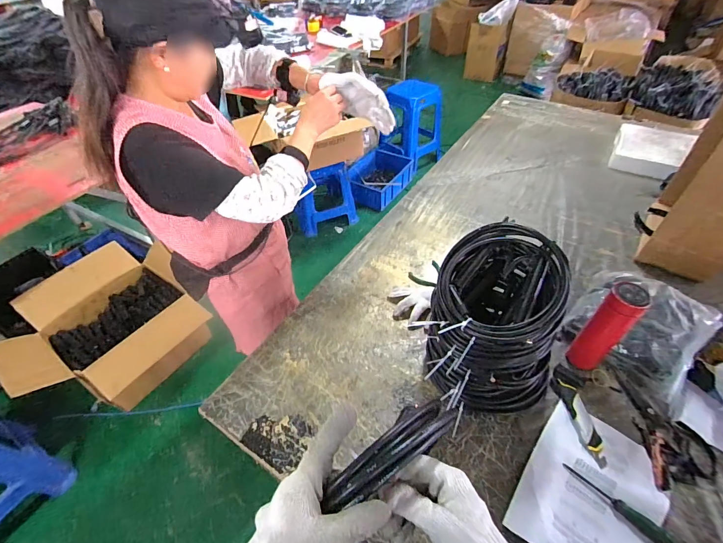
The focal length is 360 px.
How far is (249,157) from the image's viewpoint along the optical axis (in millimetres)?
868

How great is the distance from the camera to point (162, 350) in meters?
1.476

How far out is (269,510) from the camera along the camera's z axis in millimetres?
311

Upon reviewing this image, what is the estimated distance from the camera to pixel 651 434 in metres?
0.736

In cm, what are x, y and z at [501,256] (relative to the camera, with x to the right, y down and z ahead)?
(28.3, -3.1, 73.7)

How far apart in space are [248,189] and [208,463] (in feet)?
3.888

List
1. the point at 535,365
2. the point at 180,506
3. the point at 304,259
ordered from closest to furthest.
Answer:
the point at 535,365 < the point at 180,506 < the point at 304,259

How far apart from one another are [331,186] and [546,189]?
1312 mm

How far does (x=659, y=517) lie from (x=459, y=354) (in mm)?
436

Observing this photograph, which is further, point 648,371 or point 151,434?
point 151,434

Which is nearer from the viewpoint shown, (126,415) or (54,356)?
(54,356)

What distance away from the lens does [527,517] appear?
24.67 inches

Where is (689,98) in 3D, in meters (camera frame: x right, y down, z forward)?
(1.874, -0.988, 2.106)

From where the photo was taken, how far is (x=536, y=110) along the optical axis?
181.6cm

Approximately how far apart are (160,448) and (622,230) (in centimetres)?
188.1

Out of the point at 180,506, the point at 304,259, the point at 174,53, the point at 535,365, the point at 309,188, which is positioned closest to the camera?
the point at 174,53

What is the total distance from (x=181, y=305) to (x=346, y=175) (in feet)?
4.114

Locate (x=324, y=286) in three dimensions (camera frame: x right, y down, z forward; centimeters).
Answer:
(-10.6, 4.4, 101.7)

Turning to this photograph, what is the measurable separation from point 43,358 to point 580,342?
178.3cm

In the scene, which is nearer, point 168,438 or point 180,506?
point 180,506

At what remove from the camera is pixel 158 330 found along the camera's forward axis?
1499 mm

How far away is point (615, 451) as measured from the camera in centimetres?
70.9

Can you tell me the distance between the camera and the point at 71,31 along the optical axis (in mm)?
582
